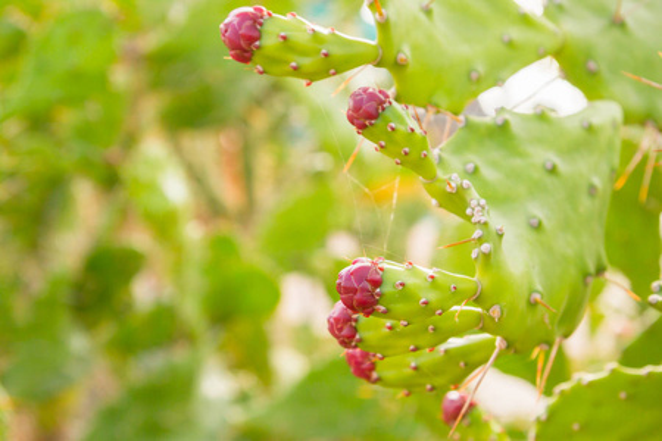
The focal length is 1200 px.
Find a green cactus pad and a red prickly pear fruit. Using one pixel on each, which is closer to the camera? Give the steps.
Green cactus pad: at (537, 213), depth ~ 47.4 cm
Red prickly pear fruit: at (243, 31), depth ~ 42.5 cm
Compare the depths: 42.5 < 47.4
Closer: red prickly pear fruit
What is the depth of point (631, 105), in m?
0.546
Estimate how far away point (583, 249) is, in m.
0.487
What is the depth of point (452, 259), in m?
0.641
